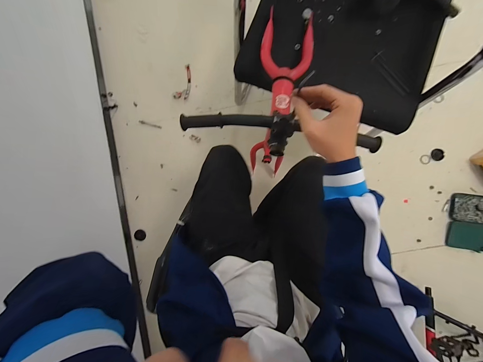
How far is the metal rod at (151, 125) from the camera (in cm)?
104.9
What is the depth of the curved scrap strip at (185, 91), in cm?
103.8
